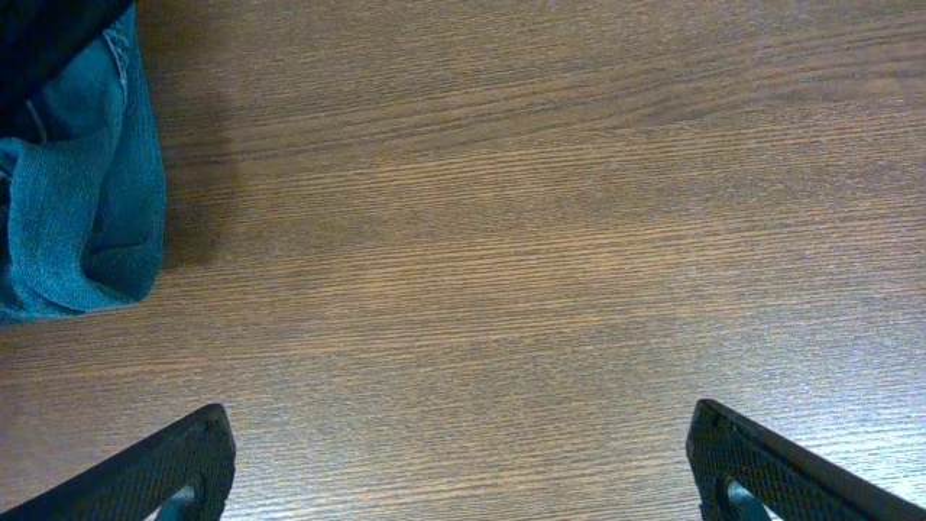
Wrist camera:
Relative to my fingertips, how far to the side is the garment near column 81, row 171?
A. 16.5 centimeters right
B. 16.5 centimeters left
B. 16.5 centimeters left
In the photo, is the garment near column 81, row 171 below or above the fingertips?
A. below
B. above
B. above
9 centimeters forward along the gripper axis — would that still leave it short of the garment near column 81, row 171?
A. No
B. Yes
B. Yes
